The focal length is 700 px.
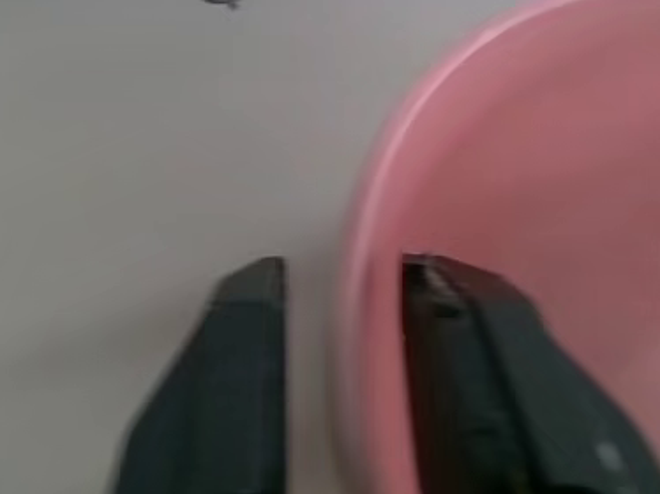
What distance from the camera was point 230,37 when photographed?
15.5cm

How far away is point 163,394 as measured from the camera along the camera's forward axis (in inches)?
2.71

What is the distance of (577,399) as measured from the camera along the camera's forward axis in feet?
0.218

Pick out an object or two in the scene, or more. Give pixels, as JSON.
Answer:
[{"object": "round salmon-pink bowl", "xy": [609, 240]}]

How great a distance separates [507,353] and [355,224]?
0.027 m

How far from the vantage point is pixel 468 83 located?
3.78 inches

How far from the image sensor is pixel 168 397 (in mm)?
68

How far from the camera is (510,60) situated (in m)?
0.099

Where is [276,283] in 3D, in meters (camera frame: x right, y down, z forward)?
(-0.006, 0.004, 0.081)

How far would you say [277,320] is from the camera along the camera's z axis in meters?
0.075

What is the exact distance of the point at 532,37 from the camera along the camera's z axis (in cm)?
9.8

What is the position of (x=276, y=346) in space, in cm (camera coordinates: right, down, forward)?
(-0.6, 1.0, 7.2)
